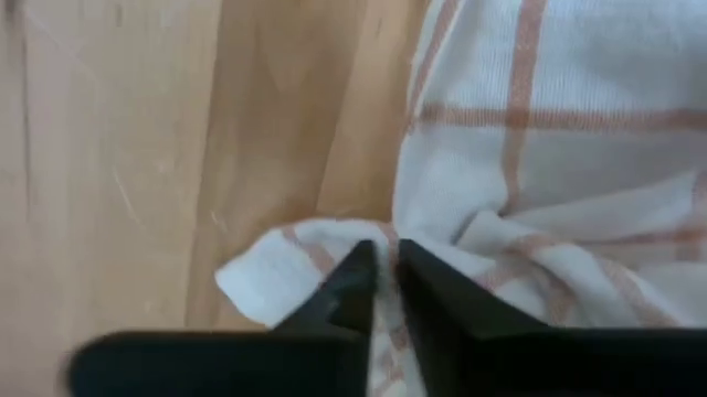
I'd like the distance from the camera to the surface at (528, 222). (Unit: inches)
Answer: Roughly 4.9 in
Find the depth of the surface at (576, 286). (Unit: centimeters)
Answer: Roughly 11.0 cm
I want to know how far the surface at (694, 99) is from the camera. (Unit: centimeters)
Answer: Roughly 10.0 cm
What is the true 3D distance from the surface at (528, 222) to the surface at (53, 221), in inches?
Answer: Roughly 6.7 in
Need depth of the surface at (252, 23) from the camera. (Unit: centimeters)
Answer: Roughly 11.2 cm
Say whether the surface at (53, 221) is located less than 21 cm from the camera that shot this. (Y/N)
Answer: Y
